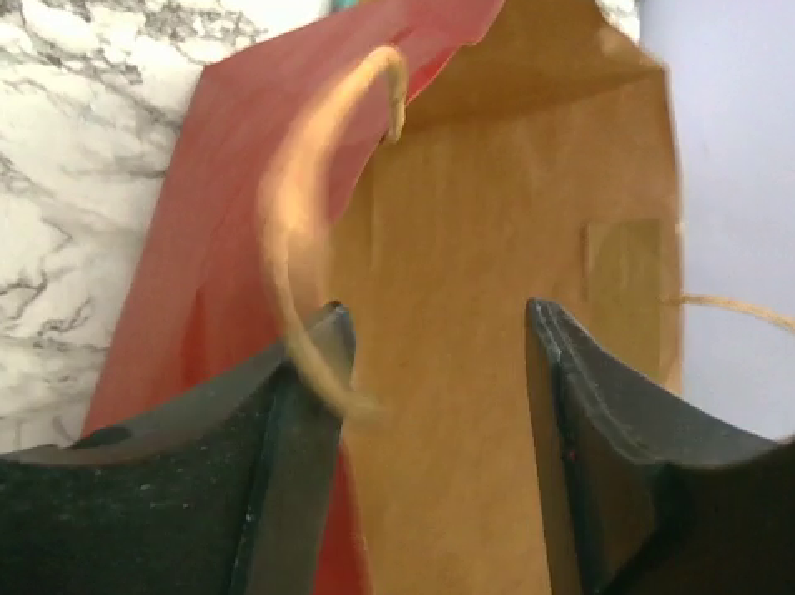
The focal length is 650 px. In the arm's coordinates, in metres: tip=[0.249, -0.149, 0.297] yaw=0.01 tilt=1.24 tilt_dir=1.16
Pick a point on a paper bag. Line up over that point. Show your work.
Paper bag: at (526, 183)
Spot straight below the gripper: (28, 331)
Offset right in the picture ≈ 0.201 m
Offset up in the picture ≈ 0.086 m
Picture right, in the arm's axes = (cos(yaw), sin(yaw)) = (cos(0.01), sin(0.01)) = (1.000, 0.010)
Picture up, in the arm's axes = (-sin(yaw), cos(yaw)) = (-0.010, 1.000)
Move = offset right × picture right + offset up × picture up = 0.201 × (1.000, 0.010) + 0.086 × (-0.010, 1.000) = (0.200, 0.088) m
New position = tip + move = (0.249, -0.149) + (0.200, 0.088) = (0.449, -0.061) m
Length of the move = √(0.200² + 0.088²) = 0.219 m
Lined up already (within 0.02 m)? 0.219 ≥ 0.02, so no
